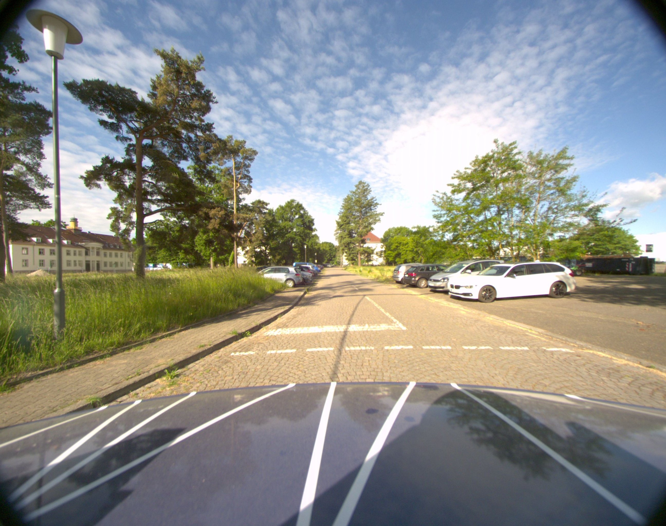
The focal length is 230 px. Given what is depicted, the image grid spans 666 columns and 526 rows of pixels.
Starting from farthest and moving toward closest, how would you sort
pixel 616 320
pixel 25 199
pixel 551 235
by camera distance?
pixel 25 199 > pixel 551 235 > pixel 616 320

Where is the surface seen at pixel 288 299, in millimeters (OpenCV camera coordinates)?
(-2128, 1564, 10769)

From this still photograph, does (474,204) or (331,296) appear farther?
(474,204)

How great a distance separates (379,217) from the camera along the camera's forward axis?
75632 millimetres

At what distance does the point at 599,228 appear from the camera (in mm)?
15035

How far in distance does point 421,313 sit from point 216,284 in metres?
6.84

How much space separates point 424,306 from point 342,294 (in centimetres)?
489

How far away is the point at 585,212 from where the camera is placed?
54.0 feet

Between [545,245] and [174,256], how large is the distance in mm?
88640

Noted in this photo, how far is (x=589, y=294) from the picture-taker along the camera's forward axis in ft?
33.3

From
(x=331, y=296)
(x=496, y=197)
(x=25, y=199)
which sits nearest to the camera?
(x=331, y=296)

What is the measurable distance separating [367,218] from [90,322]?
7800cm

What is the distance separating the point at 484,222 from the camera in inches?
658

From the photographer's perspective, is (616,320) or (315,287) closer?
(616,320)

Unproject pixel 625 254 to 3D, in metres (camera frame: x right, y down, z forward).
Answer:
(27.68, -1.05, 22.28)

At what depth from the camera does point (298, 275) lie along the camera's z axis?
52.7ft

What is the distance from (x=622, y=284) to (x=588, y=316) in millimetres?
10729

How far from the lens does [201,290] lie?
837cm

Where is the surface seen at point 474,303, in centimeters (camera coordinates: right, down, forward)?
(561, 154, 939)

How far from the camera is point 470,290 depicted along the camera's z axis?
352 inches

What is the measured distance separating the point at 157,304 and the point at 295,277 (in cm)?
970

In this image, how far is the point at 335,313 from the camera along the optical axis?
8124mm

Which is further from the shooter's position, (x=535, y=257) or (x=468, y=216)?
(x=535, y=257)
